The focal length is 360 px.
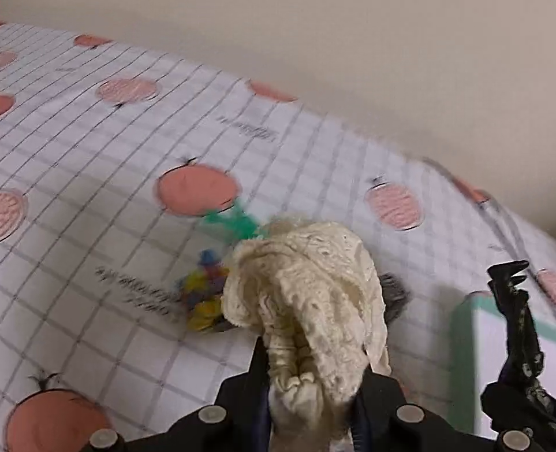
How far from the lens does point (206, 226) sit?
0.884 feet

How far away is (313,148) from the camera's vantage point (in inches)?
14.85

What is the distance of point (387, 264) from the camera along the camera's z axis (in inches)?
11.67

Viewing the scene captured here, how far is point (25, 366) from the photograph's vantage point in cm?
16.1

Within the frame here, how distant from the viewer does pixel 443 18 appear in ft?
1.15

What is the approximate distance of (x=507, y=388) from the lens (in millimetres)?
133

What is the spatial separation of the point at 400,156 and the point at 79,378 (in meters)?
0.41

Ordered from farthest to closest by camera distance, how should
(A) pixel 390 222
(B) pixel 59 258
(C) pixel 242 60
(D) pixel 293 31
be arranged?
(C) pixel 242 60
(D) pixel 293 31
(A) pixel 390 222
(B) pixel 59 258

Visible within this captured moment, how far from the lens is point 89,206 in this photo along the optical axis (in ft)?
0.82

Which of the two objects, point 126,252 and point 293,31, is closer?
point 126,252

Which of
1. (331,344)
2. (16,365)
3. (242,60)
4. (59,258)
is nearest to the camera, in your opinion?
(331,344)

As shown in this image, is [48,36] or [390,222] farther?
[48,36]

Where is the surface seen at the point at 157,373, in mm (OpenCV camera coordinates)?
(-72, 85, 188)

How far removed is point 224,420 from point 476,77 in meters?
0.47

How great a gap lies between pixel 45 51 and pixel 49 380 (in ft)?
1.52

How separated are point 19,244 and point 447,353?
0.34m

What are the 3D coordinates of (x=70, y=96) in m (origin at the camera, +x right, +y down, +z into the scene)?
(-0.237, -0.151, 0.334)

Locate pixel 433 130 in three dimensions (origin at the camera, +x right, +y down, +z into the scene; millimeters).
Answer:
(213, -136, 448)

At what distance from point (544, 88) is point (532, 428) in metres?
0.44

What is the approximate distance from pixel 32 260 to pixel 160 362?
120 mm

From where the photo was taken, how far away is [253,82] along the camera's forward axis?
0.44 m

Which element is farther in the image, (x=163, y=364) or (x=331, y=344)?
(x=163, y=364)

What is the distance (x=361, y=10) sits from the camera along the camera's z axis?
0.38 metres
